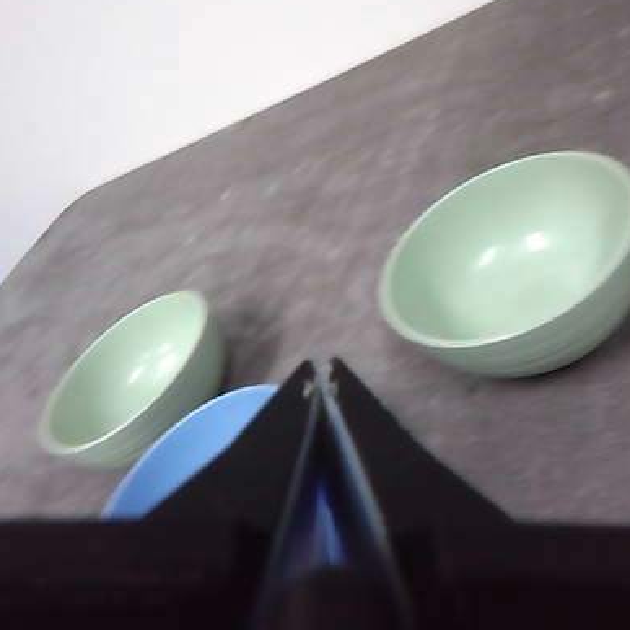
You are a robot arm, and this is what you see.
For a straight-on approach to the blue bowl at 202,435, shift the end effector seven centimetres left and eighteen centimetres down.
